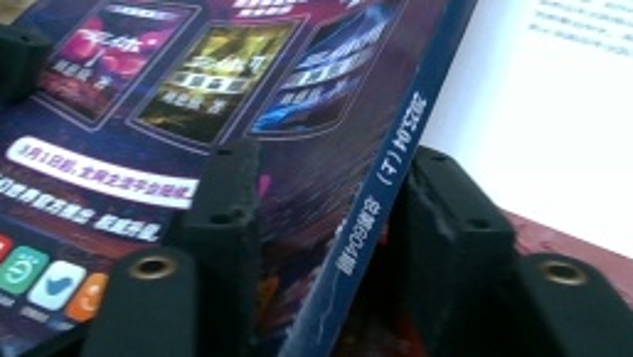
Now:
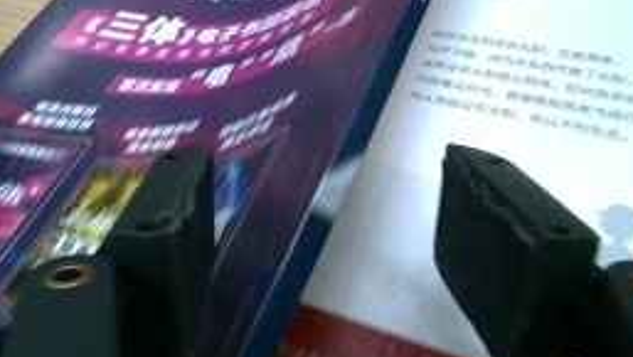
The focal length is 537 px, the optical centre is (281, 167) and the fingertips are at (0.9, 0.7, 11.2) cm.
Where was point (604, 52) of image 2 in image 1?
out of view
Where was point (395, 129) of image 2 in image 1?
[515, 52]
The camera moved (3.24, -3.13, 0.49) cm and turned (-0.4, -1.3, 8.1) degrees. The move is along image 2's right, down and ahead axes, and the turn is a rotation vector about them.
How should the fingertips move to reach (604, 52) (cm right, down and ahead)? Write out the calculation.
Same point in image 1: out of view, so can't triangulate
Depth by eye ≈ 14.2 cm
Right of the camera = (x - centre x) · depth / focal length = (604 - 281) · 14.2 / 537 = 8.5 cm
Down from the camera = (y - centre y) · depth / focal length = (52 - 167) · 14.2 / 537 = -3.0 cm
From the fingertips = (right, down, depth) - fingertips = (8.5, -3.0, 14.2) - (0.9, 0.7, 11.2) = (7.6, -3.7, 3.0) cm
Would closing now pinch that exact spot? no
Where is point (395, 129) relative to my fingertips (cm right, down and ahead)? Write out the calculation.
Same point in image 1: (515, 52)
Lens distortion: small
Without the rotation = (515, 52) rotated by (0.4, 1.3, -8.1) degrees = (511, 14)
Parallax in x = 511 - 395 = 116 px
Pixels from centre = 511 - 281 = 230 px
Depth = (focal length · move right - pixels from centre · move ahead) / parallax = (537 · 3.24 - 230 · 0.49) / 116 = (1739.88 - 112.7) / 116 = 1627.18 / 116 = 14.0 cm
Right of the camera = (x - centre x) · depth / focal length = (395 - 281) · 14.0 / 537 = 3.0 cm
Down from the camera = (y - centre y) · depth / focal length = (129 - 167) · 14.0 / 537 = -1.0 cm
From the fingertips = (right, down, depth) - fingertips = (3.0, -1.0, 14.0) - (0.9, 0.7, 11.2) = (2.1, -1.7, 2.8) cm
Would closing now pinch that exact spot? no
